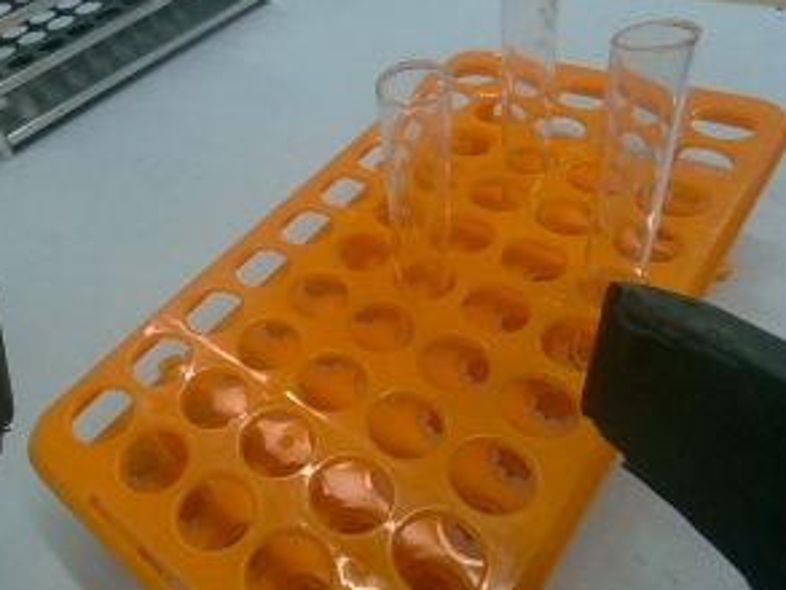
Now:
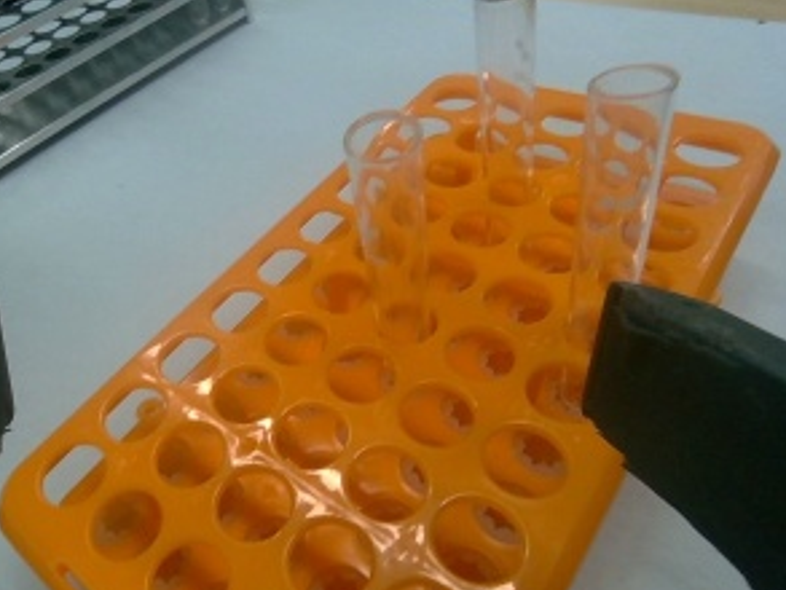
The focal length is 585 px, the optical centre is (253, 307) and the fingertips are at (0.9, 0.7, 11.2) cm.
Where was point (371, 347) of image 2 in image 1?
[391, 301]
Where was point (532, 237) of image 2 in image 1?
[549, 202]
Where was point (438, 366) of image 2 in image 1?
[456, 319]
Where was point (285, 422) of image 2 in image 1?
[307, 370]
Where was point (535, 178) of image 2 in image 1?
[552, 148]
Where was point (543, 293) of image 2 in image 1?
[558, 254]
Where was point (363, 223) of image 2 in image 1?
[393, 173]
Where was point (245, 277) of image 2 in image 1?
[269, 237]
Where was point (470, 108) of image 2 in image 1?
[490, 83]
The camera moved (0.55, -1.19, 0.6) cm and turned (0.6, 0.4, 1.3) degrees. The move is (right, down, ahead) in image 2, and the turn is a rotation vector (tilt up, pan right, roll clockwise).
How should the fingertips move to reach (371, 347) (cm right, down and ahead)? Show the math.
In image 1: (391, 301)
Lens distortion: small
Corrected for the turn = (391, 301) rotated by (-0.6, -0.4, -1.3) degrees = (387, 304)
Disparity in y = 304 - 347 = -43 px
Pixels from centre = 304 - 307 = -3 px
Depth = (focal length × move down - pixels from centre × move ahead) / disparity = (585 × (-1.19) - (-3) × 0.6) / (-43) = (-696.15 - (-1.8)) / (-43) = -694.35 / (-43) = 16.1 cm
Right of the camera = (x - centre x) × depth / focal length = (371 - 253) × 16.1 / 585 = 3.2 cm
Down from the camera = (y - centre y) × depth / focal length = (347 - 307) × 16.1 / 585 = 1.1 cm
From the fingertips = (right, down, depth) - fingertips = (3.2, 1.1, 16.1) - (0.9, 0.7, 11.2) = (2.3, 0.4, 4.9) cm
Would closing now pinch that exact spot? no
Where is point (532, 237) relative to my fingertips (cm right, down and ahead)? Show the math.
In image 1: (549, 202)
Lens distortion: small
Corrected for the turn = (549, 202) rotated by (-0.6, -0.4, -1.3) degrees = (541, 202)
Disparity in y = 202 - 237 = -35 px
Pixels from centre = 202 - 307 = -105 px
Depth = (focal length × move down - pixels from centre × move ahead) / disparity = (585 × (-1.19) - (-105) × 0.6) / (-35) = (-696.15 - (-63)) / (-35) = -633.15 / (-35) = 18.1 cm
Right of the camera = (x - centre x) × depth / focal length = (532 - 253) × 18.1 / 585 = 8.6 cm
Down from the camera = (y - centre y) × depth / focal length = (237 - 307) × 18.1 / 585 = -2.2 cm
From the fingertips = (right, down, depth) - fingertips = (8.6, -2.2, 18.1) - (0.9, 0.7, 11.2) = (7.7, -2.9, 6.9) cm
Would closing now pinch that exact spot? no
